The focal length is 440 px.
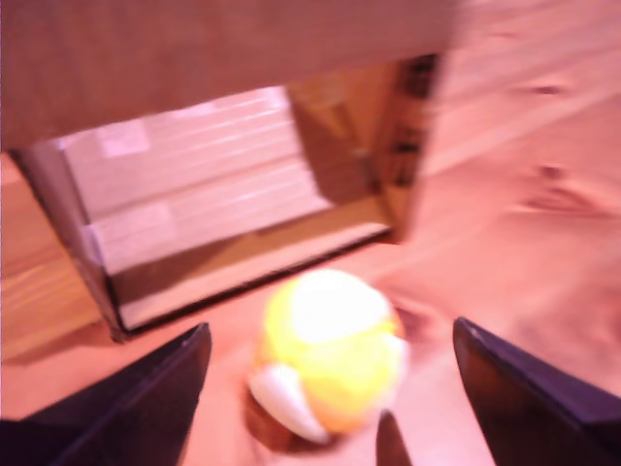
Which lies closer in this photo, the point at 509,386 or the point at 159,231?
the point at 509,386

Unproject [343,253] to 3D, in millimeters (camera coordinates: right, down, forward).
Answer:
(15, 9, 221)

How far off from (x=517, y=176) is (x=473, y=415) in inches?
6.17

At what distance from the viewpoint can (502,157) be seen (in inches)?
10.94

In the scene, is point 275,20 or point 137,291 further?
point 137,291

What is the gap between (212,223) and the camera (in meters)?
0.21

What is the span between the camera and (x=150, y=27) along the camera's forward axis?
10.5 centimetres

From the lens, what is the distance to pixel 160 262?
199 mm

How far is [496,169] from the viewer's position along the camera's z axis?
0.886ft

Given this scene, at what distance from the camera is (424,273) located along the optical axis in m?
0.21

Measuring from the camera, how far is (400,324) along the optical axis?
0.19 m

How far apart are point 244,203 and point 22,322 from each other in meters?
0.11

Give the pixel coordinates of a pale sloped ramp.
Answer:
[194,184]

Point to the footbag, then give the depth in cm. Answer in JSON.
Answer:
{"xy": [325, 364], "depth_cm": 13.3}

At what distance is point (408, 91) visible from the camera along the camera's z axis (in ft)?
0.58

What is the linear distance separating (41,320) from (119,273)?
0.135 feet

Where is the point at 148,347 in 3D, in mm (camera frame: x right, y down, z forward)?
(-70, 47, 187)

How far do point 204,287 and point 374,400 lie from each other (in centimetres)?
9.3

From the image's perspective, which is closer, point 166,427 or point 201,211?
point 166,427
